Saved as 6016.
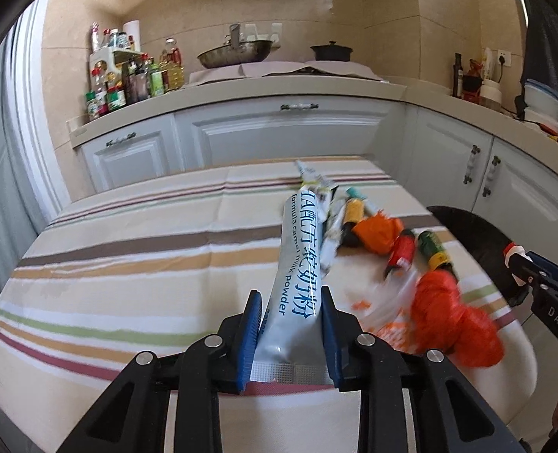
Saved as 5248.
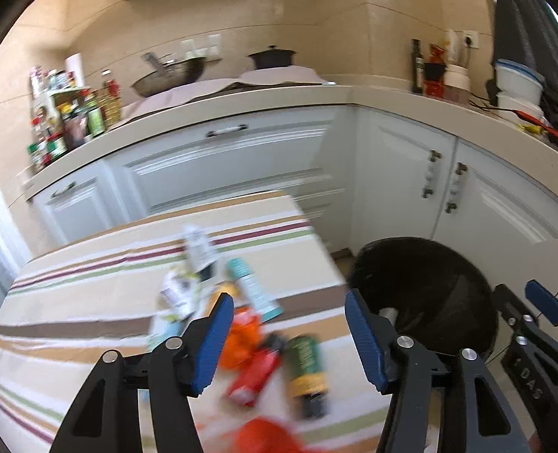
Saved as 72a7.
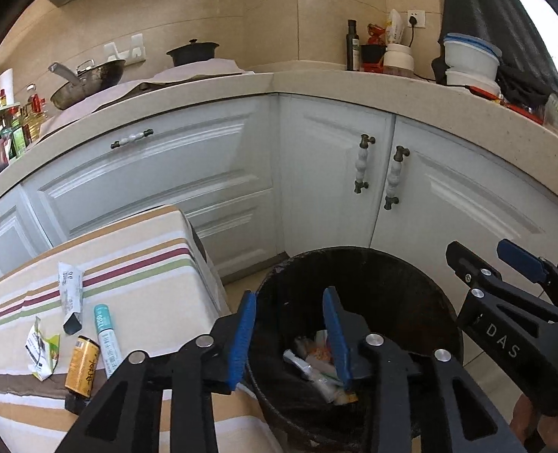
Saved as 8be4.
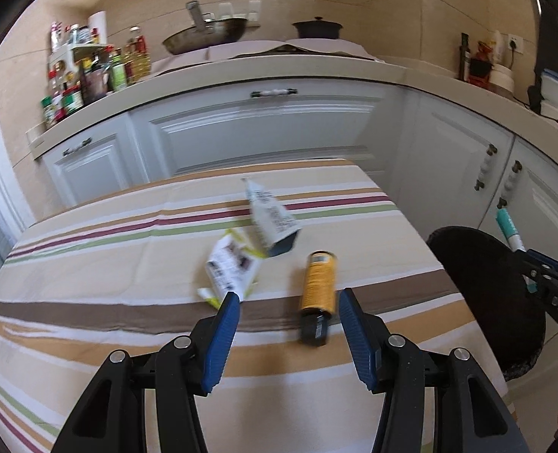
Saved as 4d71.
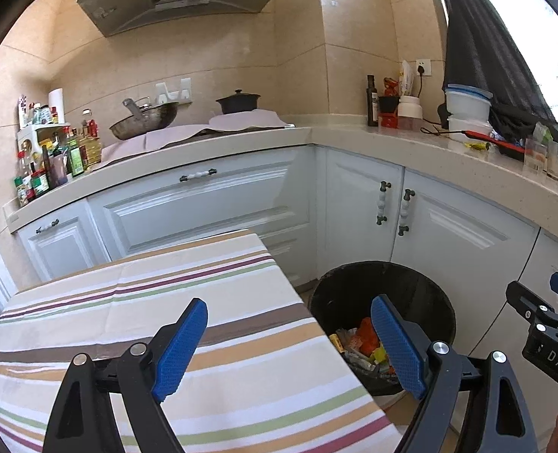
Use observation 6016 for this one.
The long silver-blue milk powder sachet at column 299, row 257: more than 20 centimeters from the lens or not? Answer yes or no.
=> no
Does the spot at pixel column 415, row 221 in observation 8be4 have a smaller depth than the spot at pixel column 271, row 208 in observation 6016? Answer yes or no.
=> no
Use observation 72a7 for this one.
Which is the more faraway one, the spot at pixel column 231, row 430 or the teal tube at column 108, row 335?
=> the teal tube at column 108, row 335
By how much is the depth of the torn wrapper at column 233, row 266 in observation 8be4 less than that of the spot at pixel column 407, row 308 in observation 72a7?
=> 13 centimeters
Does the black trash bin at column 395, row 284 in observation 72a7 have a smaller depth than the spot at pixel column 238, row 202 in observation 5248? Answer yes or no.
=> yes
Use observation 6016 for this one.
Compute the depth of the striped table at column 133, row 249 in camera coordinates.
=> 25 centimeters
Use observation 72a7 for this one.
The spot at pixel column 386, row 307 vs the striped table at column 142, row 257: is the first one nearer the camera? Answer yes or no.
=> no
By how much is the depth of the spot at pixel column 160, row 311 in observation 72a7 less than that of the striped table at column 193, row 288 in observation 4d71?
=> 15 centimeters
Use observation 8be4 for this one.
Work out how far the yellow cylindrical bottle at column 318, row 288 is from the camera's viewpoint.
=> 15 centimeters
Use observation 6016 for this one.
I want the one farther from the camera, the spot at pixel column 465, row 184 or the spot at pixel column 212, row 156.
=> the spot at pixel column 212, row 156
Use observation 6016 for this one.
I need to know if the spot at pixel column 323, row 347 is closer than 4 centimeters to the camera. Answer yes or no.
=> no
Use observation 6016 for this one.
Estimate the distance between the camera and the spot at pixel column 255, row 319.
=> 10 centimeters
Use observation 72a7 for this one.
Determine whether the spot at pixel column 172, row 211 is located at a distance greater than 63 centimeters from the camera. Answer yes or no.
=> no
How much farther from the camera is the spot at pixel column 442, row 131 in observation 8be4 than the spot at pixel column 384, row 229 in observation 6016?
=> 26 centimeters
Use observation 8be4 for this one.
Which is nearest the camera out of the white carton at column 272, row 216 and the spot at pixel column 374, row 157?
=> the white carton at column 272, row 216
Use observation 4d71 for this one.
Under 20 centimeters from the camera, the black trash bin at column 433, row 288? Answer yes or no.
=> no
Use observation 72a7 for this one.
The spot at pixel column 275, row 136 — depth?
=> 67 centimeters
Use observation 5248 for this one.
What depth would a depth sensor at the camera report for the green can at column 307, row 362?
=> 15 centimeters
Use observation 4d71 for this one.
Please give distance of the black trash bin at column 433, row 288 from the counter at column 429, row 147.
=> 27 centimeters
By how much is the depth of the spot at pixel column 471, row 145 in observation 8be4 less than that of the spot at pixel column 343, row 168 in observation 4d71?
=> 30 centimeters
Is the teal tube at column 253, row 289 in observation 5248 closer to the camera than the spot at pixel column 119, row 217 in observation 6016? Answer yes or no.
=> yes
